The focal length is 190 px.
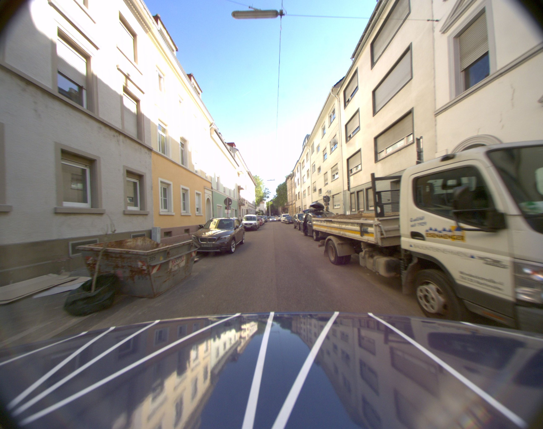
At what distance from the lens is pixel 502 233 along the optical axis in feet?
5.45

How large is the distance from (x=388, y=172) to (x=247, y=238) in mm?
10185

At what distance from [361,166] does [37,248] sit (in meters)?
15.0

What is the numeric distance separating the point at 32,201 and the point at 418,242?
811 centimetres

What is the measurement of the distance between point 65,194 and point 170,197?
5.01m

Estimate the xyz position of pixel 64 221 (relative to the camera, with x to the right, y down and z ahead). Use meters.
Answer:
(-5.82, 0.14, 5.34)

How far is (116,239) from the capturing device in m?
7.03

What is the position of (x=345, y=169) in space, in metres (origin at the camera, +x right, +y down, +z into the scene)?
(5.98, -3.90, 15.72)

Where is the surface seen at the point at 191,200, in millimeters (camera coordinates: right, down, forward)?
(-5811, -1113, 13626)

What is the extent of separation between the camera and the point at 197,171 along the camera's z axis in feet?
50.7

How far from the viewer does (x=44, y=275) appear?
474cm

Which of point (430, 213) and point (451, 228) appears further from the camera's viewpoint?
point (430, 213)

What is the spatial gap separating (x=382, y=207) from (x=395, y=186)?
46 centimetres

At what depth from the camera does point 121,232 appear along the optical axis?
7340 millimetres

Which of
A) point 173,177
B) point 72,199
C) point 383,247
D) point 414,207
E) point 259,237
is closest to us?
point 414,207

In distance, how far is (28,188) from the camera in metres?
4.58

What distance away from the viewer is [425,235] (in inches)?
96.9

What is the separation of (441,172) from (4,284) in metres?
8.11

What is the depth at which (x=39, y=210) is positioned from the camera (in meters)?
4.77

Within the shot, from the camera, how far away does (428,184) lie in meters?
2.42

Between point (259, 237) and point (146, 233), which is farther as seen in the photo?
point (259, 237)

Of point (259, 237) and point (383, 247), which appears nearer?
point (383, 247)

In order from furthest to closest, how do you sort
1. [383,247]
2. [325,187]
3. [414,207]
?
[325,187]
[383,247]
[414,207]
